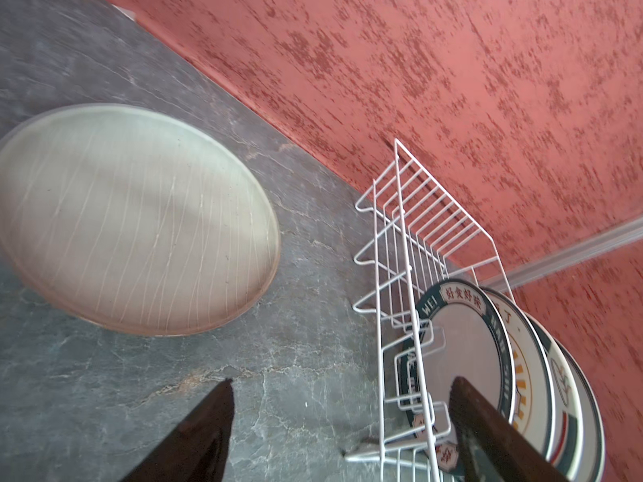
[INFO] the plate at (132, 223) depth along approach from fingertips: 139 millimeters
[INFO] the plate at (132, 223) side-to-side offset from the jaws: left 170 millimeters
